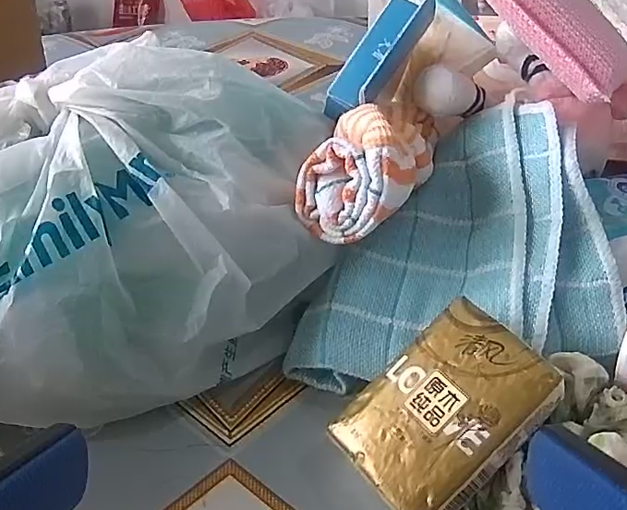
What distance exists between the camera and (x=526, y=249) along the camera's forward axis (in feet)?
0.938

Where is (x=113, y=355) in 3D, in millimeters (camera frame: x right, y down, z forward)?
(-76, 38, 253)

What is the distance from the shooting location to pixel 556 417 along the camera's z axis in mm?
233

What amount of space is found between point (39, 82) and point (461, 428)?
0.794 ft

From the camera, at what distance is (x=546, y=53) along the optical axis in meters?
0.303

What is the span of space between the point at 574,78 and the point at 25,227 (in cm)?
24.7

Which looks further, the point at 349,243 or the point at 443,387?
the point at 349,243

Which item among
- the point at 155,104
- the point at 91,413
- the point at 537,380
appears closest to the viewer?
the point at 537,380

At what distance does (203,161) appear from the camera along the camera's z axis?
0.289m

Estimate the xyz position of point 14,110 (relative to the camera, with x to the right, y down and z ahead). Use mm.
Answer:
(-141, -69, 301)

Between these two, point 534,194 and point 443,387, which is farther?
point 534,194

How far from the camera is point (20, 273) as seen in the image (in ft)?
0.793

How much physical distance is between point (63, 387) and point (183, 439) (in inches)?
2.18

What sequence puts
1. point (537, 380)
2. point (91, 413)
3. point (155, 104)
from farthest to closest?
point (155, 104) → point (91, 413) → point (537, 380)

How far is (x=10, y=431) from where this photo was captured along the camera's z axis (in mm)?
275

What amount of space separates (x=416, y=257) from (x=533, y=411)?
3.99 inches

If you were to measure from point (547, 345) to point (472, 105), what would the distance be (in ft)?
0.420

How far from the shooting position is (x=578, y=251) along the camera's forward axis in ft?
0.922

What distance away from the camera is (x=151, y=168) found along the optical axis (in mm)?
273

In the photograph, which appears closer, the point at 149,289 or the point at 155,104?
the point at 149,289

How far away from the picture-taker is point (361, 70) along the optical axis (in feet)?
1.070

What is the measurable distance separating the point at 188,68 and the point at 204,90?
18mm

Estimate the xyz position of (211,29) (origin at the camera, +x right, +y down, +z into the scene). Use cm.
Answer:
(-10.1, -22.6, 66.0)
